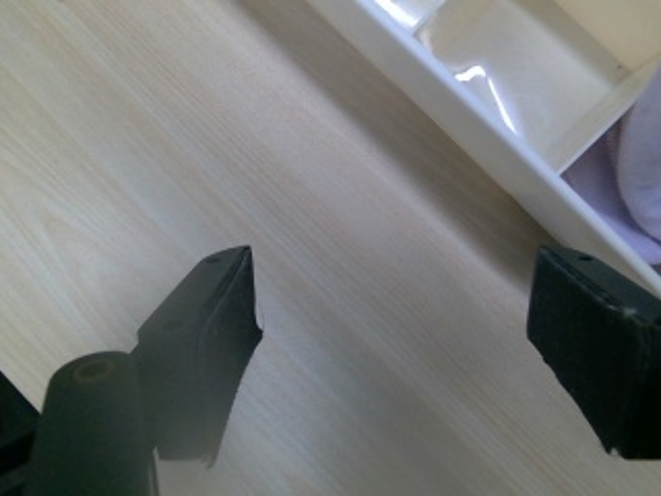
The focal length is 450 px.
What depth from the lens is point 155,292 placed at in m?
0.202

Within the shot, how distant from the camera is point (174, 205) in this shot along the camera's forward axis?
19.7cm

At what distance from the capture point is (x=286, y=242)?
0.187 metres

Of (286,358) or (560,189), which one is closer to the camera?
(560,189)

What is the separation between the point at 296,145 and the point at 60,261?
4.79 inches

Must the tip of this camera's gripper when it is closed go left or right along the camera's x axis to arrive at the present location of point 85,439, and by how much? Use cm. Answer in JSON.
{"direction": "left", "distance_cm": 4.4}

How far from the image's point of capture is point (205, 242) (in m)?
0.195

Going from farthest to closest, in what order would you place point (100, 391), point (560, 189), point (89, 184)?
point (89, 184), point (560, 189), point (100, 391)

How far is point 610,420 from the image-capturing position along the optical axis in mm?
71

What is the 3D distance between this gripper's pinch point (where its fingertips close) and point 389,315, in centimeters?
7.3

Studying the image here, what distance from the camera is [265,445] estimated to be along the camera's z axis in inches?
7.74

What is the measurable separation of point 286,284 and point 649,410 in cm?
14.0

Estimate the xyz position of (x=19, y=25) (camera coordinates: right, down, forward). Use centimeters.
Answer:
(-13.8, -9.9, 20.6)

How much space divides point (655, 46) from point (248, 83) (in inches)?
5.77

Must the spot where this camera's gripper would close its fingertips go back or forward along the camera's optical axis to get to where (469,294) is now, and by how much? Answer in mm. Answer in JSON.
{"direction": "forward", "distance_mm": 62}

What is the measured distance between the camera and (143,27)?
0.635 ft

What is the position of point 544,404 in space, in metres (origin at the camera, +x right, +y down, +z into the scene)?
(0.084, 0.061, 0.171)

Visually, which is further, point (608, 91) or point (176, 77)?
point (176, 77)

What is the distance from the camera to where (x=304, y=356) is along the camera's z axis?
190 millimetres

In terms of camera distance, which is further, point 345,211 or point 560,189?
point 345,211

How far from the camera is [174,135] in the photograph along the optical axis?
0.638 feet

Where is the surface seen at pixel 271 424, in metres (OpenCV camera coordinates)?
(-0.025, 0.076, 0.195)

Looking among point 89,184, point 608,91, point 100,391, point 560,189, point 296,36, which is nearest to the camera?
point 100,391

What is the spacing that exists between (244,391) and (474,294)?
0.106 meters

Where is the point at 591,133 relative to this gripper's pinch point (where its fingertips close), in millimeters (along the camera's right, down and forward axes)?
(62, -40, 15)

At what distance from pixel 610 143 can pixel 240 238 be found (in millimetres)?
138

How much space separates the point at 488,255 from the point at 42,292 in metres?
0.199
